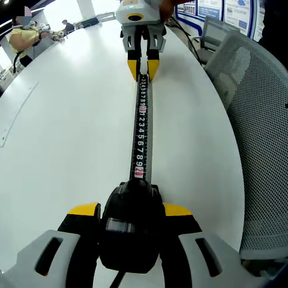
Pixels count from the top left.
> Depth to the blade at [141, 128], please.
8 inches
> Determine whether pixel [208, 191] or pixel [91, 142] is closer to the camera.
pixel [208, 191]
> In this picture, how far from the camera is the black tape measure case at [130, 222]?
3 inches
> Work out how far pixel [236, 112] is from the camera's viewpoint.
8 inches
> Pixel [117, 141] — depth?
8 inches
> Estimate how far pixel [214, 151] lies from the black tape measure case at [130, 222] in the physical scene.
6 inches
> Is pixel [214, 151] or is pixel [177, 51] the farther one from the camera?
pixel [177, 51]
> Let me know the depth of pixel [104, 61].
13 inches
